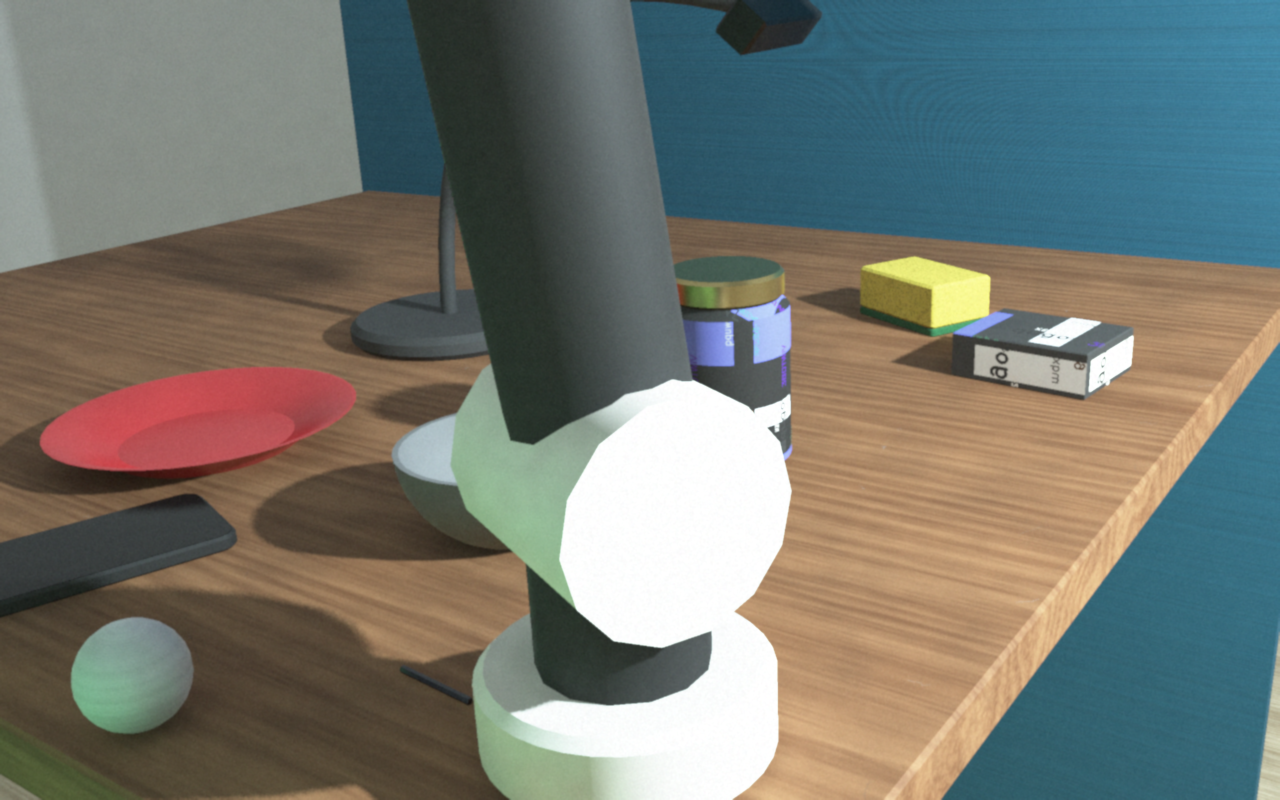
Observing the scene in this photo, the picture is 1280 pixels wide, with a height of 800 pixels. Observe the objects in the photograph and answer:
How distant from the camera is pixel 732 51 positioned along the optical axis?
128.5 centimetres

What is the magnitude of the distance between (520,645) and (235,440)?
1.234ft

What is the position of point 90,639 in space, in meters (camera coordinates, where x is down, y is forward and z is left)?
(0.089, 0.462, 0.204)

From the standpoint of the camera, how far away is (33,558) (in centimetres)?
60.5

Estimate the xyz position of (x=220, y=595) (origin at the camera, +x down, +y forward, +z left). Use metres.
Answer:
(0.090, 0.576, 0.194)

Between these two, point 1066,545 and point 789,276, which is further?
point 789,276

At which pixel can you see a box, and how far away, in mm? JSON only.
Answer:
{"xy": [1042, 352], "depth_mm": 774}

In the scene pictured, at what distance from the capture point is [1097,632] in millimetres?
1239

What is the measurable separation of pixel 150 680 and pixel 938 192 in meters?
0.93

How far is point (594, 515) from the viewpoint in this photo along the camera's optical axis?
0.36 m

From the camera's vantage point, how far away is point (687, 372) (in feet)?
1.31

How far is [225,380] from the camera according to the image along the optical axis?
0.84 m

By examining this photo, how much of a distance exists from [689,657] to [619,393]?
0.329 feet

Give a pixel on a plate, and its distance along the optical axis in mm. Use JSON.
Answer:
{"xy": [198, 421], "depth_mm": 797}

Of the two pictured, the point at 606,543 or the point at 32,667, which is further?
the point at 32,667

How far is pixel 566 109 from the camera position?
341 mm

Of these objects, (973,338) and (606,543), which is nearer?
(606,543)

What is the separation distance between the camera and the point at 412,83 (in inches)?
61.52

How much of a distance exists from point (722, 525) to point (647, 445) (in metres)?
0.04
